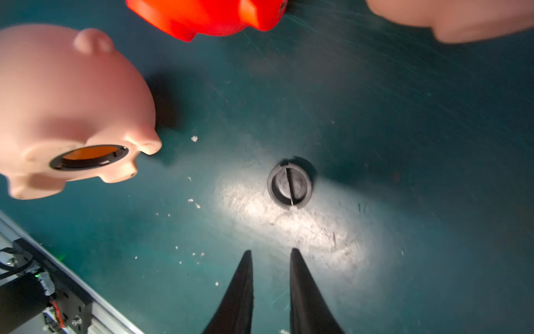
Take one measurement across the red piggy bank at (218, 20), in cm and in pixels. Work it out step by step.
True span ≈ 7.1 cm
Edges: (146, 20), (279, 20)
Apparent span = 279 - 146 = 133 px
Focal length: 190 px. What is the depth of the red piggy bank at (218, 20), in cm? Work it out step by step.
Distance = focal length × true span / apparent span = 190 × 7.1 / 133 = 10.1 cm
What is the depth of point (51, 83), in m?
0.101
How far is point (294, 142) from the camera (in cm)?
14.8
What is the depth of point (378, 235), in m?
0.136
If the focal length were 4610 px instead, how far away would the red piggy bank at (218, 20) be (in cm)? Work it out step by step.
Distance = focal length × true span / apparent span = 4610 × 7.1 / 133 = 246.1 cm
